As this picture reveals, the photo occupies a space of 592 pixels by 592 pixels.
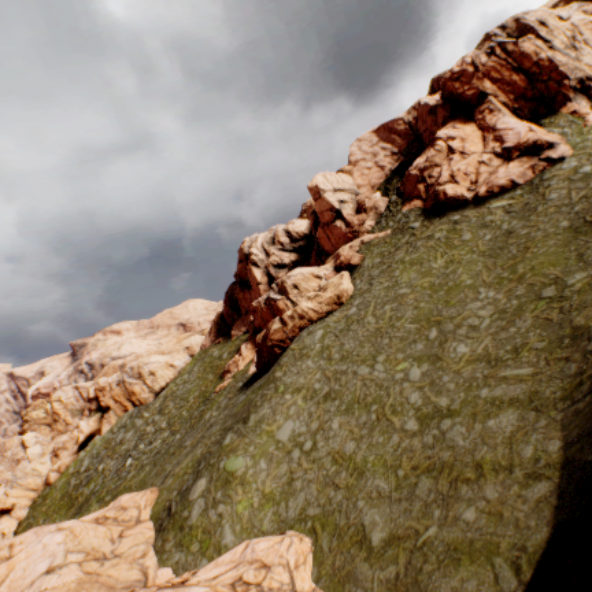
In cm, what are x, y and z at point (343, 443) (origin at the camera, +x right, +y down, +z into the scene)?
(273, 824, 2423)

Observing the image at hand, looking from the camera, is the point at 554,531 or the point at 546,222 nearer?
the point at 554,531

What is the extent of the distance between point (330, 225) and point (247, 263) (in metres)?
15.5

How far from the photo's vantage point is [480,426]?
61.5ft

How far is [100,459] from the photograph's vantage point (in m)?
56.1

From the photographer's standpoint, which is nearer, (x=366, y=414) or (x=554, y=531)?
(x=554, y=531)

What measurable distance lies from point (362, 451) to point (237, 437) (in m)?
9.79

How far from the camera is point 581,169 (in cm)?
3082

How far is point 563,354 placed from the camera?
60.5 feet

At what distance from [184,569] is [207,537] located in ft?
5.72

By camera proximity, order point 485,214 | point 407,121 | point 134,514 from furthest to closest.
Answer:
point 407,121 → point 485,214 → point 134,514

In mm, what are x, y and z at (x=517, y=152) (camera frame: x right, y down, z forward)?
(18822, -12101, 35720)

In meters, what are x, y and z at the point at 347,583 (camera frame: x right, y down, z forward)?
(2.11, 11.49, 17.26)

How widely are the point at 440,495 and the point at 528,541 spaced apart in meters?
4.53

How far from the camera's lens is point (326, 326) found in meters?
34.9

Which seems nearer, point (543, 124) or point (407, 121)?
point (543, 124)

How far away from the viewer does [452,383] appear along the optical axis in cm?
2253

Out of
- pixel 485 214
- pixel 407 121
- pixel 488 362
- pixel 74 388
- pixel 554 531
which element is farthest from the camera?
pixel 74 388

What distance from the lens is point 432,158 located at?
41.9m

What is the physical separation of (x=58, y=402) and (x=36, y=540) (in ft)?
167

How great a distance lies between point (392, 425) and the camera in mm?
22888

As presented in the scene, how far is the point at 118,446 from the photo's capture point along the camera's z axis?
56.0 m

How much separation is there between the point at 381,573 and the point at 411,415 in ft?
26.1
